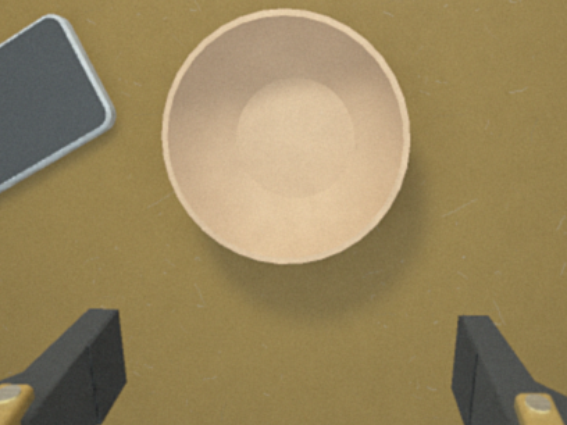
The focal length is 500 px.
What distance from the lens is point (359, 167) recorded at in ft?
0.874

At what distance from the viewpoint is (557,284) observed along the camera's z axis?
260 millimetres

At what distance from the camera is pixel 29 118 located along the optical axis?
306mm

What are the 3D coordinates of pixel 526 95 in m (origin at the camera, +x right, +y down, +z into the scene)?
(0.126, -0.061, 0.248)

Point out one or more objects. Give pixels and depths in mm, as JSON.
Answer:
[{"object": "bowl", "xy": [285, 136], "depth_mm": 277}]

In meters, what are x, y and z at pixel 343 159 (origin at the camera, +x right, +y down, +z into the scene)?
(0.033, -0.029, 0.271)

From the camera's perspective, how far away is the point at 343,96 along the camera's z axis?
0.867 ft

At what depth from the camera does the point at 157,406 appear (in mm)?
327

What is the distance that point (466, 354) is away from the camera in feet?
0.394

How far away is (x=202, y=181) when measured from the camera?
27.4 centimetres

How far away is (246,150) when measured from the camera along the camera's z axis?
0.930 feet
